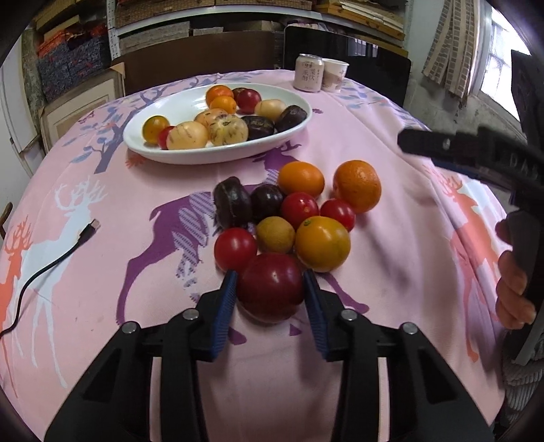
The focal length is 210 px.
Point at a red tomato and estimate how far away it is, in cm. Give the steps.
Position in the image: (235, 249)
Edges: (219, 268), (248, 232)
Span in pixels = √((248 − 219)² + (268 − 232)²) = 46 px
Real span ≈ 2.9 cm
Depth = focal length × real span ÷ span in pixels = 210 × 2.9 ÷ 46 = 13.2 cm
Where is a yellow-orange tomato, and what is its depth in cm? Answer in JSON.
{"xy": [322, 243], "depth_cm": 12.2}
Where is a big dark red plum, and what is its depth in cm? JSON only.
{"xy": [270, 287], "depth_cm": 10.1}
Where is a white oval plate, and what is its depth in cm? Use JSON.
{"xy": [217, 155], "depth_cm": 17.5}
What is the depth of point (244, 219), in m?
0.136
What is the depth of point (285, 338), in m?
0.115
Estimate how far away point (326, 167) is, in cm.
22.0
